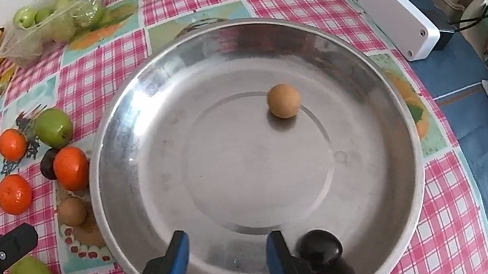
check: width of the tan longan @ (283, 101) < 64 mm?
Yes.
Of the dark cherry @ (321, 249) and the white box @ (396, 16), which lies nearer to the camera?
The dark cherry is closest.
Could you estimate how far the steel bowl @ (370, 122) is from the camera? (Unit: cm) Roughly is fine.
I'd say 17 cm.
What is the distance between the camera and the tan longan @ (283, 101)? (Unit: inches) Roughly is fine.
7 in from the camera.
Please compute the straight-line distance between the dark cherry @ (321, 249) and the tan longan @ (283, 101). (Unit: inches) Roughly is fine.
Around 4 in, point to point.
